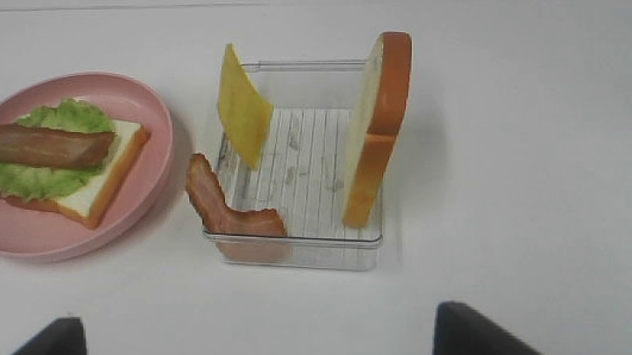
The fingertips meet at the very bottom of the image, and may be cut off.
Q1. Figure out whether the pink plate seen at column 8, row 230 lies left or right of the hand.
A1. left

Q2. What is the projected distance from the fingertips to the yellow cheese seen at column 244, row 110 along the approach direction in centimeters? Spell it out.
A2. forty-two centimetres

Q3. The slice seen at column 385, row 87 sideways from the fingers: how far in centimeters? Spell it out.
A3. right: nine centimetres

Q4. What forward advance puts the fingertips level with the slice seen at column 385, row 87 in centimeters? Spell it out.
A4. twenty-nine centimetres

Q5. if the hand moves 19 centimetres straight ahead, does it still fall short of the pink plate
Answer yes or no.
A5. yes

